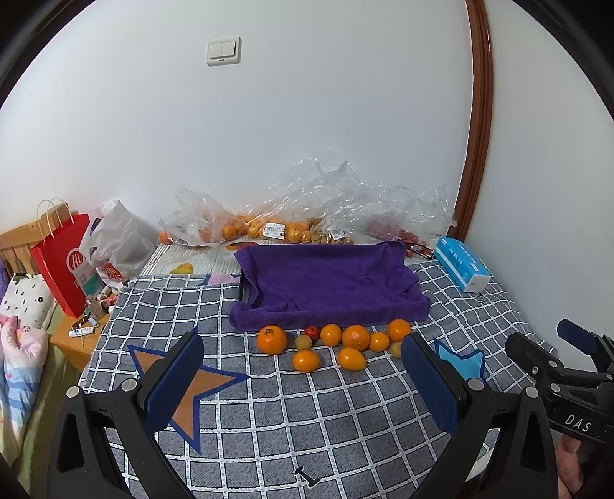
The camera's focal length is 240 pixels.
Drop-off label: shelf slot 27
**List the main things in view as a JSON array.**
["gripper arms", "table", "checkered tablecloth", "cloth", "fruit", "plastic bags", "red bag", "light switch", "blue and white pack"]

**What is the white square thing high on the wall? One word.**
Switch

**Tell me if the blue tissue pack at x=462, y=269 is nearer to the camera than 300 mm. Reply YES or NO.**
NO

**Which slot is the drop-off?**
The drop-off is shelf slot 27.

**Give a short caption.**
Robot gripper facing a table of fruit

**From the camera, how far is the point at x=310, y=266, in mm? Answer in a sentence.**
Along the camera's viewing axis, the point at x=310, y=266 is 509 mm out.

